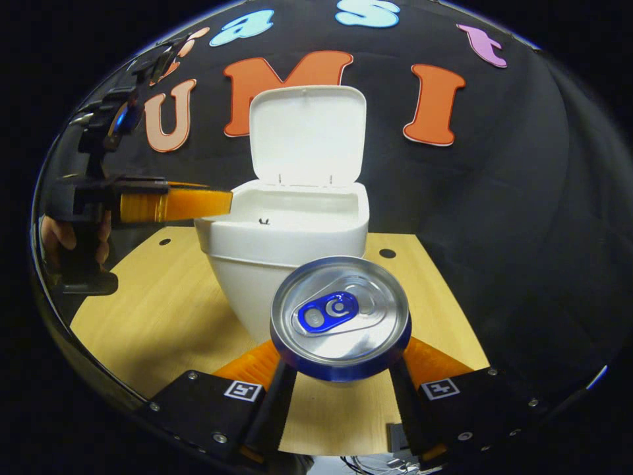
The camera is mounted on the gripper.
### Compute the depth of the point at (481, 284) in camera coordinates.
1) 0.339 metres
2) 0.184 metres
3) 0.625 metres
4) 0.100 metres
3

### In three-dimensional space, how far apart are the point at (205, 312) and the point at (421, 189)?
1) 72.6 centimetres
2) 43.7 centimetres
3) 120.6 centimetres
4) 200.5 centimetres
1

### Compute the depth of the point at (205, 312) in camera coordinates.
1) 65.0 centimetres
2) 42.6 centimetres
2

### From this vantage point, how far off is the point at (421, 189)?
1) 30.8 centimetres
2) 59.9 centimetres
2

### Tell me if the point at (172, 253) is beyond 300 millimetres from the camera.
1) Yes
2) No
1

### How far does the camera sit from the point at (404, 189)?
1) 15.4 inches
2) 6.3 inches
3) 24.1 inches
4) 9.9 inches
3

